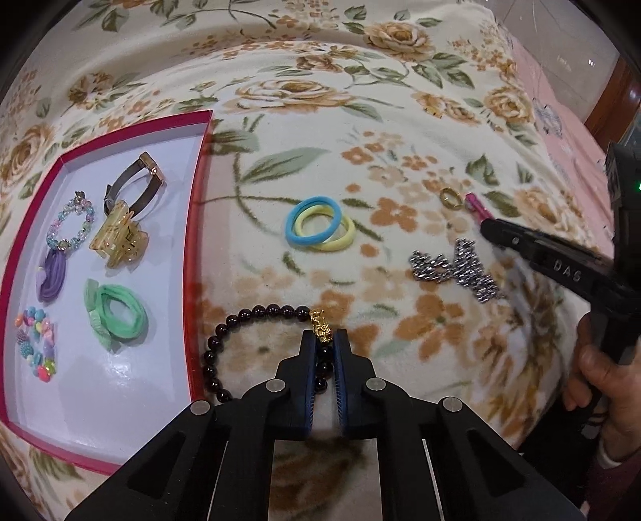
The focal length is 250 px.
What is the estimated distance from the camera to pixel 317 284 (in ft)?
0.454

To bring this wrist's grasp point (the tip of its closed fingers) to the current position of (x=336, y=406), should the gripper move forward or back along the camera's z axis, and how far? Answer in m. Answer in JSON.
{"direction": "back", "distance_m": 0.026}

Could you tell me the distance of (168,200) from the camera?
0.516 ft

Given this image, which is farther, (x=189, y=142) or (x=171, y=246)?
(x=189, y=142)

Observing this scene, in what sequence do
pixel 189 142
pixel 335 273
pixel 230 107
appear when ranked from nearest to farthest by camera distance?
pixel 335 273
pixel 189 142
pixel 230 107

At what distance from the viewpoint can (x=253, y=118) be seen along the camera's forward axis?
21.7cm

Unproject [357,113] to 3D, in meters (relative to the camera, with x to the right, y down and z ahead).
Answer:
(0.037, -0.186, 0.240)

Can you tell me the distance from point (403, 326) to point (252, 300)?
0.083 metres

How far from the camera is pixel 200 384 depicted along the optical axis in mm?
101

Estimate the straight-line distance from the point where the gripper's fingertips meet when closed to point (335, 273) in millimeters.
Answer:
38

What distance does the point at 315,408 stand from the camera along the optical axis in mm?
104

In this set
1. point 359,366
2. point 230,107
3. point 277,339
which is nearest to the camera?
point 359,366

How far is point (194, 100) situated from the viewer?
8.91 inches

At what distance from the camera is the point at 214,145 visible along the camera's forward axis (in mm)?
196

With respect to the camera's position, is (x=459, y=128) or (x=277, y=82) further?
(x=459, y=128)

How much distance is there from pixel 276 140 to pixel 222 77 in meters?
0.208

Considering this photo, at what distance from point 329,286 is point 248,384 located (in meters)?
0.069

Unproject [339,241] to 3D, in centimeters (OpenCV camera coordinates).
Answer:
(0.9, -2.0, 15.0)

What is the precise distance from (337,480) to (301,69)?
477 mm

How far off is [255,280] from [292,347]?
44 mm

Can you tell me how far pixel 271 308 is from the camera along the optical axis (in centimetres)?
12.6

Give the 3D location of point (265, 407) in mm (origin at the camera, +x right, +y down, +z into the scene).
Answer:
(-17, 39, 63)

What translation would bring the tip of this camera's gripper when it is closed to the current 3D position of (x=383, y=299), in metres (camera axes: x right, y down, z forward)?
(0.034, -0.020, 0.007)

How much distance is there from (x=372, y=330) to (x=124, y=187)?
0.761 ft

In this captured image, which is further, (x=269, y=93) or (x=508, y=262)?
(x=269, y=93)

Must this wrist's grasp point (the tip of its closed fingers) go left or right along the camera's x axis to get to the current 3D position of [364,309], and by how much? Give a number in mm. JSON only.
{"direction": "right", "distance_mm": 22}

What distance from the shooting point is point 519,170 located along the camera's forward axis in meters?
0.256
